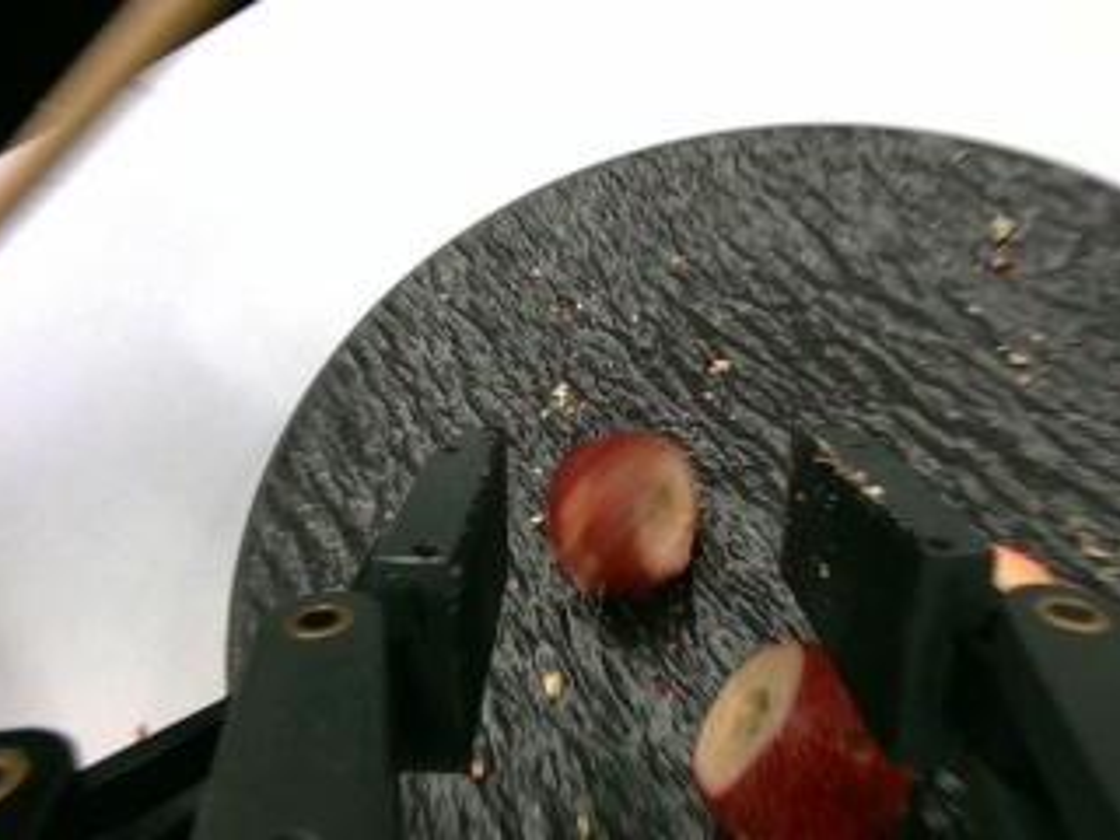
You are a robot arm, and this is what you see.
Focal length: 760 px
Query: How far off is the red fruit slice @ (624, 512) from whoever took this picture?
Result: around 13.8 cm
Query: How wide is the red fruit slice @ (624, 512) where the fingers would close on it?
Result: around 2.8 cm
